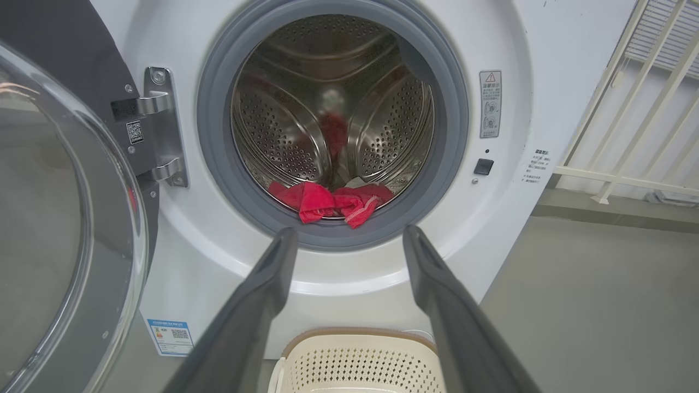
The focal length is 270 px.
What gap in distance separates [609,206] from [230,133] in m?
2.072

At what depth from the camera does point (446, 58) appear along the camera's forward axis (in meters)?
0.297

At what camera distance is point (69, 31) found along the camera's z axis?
0.181m

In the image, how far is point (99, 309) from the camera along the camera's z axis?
8.37 inches

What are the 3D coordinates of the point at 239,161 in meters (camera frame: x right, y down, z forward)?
(-0.159, -0.075, 0.386)

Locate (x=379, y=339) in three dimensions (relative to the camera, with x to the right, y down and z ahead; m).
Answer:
(0.058, 0.241, 0.508)

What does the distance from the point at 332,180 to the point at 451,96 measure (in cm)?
46.0

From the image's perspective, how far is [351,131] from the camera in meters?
0.684

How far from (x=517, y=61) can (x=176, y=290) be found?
0.573 metres

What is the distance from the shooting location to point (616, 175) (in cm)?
149.2

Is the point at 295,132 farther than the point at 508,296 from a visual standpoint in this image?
No

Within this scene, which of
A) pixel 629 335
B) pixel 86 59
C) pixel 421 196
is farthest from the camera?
pixel 629 335

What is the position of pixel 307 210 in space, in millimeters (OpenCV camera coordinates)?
(-68, -5, 442)

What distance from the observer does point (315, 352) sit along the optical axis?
0.504 m

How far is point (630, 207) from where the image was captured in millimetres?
1549

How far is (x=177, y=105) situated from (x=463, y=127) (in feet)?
1.150

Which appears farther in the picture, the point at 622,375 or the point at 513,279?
the point at 513,279

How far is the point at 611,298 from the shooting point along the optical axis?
92.3 cm

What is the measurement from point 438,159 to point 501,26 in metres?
0.163

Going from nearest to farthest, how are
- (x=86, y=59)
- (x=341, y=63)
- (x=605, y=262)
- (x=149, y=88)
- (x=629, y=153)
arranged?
(x=86, y=59)
(x=149, y=88)
(x=341, y=63)
(x=605, y=262)
(x=629, y=153)

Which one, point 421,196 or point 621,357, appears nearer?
point 421,196

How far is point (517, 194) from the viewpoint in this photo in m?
0.378

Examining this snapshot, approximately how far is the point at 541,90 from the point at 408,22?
0.178m
